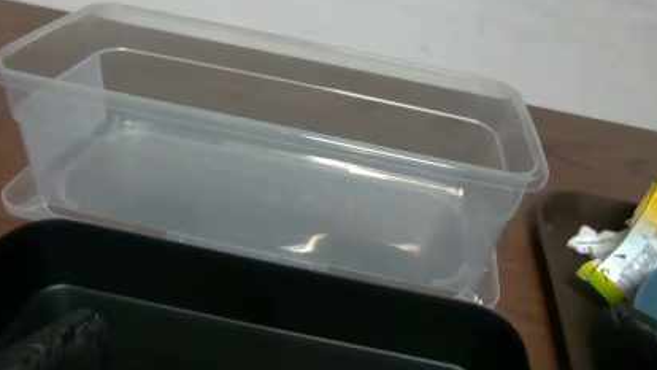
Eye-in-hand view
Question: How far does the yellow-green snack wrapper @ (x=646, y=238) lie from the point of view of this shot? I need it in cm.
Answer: 34.9 cm

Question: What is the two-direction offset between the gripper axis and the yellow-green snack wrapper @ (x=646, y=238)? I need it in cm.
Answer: 20.3 cm to the right / 13.5 cm down

